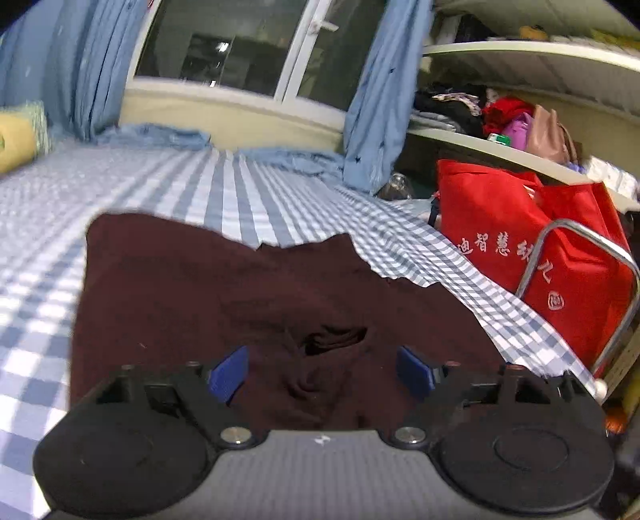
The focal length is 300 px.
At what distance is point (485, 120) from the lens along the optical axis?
0.970m

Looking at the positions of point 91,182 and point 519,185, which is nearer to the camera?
point 91,182

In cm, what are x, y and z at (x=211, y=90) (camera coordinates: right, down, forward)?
(-53.0, -87.7, 111.3)

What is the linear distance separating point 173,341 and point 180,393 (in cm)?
14.7

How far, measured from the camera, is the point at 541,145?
2.482ft

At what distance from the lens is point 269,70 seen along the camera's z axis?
1.231 metres

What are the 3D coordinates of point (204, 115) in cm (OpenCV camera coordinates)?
(-56.3, -76.3, 115.9)

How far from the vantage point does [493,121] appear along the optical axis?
93.8 centimetres

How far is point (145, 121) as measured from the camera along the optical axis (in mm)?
1050

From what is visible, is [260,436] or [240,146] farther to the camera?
[240,146]

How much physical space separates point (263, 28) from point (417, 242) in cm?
135.9

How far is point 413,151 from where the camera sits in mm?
1385

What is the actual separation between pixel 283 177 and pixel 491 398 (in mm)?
1000

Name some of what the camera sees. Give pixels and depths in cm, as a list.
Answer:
- checked bed sheet [224,188]: 65.7 cm

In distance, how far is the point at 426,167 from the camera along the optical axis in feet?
4.742

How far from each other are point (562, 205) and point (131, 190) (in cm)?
93.0

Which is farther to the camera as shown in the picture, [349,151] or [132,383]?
[349,151]

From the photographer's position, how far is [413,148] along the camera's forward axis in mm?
1376
